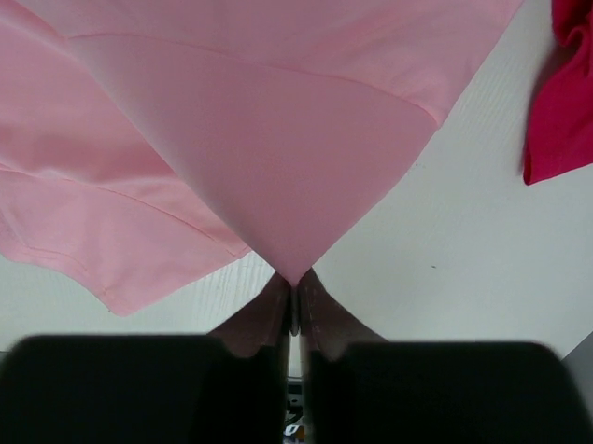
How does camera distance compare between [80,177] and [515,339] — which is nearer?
[80,177]

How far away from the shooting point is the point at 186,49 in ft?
0.666

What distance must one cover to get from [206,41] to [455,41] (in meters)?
0.144

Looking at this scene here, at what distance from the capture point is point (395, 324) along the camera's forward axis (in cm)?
36.0

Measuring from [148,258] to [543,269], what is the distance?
347mm

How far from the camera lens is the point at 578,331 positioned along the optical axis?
389mm

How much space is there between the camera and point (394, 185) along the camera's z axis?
10.40 inches

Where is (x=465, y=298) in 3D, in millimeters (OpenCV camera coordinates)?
(161, 73, 345)

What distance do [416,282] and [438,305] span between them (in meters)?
0.044

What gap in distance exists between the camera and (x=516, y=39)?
21.6 cm

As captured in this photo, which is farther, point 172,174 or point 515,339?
point 515,339

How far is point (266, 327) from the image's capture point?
0.081m

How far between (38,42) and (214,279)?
19.7 centimetres

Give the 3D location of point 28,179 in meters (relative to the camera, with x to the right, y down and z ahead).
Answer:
(-0.176, -0.028, 0.238)

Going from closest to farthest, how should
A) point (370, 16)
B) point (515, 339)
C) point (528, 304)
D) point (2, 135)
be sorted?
1. point (370, 16)
2. point (2, 135)
3. point (528, 304)
4. point (515, 339)

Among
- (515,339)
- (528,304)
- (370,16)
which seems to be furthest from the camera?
(515,339)

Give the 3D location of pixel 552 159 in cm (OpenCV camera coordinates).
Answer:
(17.9, -4.4, 25.3)

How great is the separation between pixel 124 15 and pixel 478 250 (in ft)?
0.999

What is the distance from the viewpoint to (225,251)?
29.0cm

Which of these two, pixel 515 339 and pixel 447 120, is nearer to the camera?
pixel 447 120

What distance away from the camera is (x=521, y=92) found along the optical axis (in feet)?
0.771

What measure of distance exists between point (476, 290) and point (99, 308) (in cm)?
34.5

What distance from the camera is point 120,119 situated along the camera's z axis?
8.85 inches
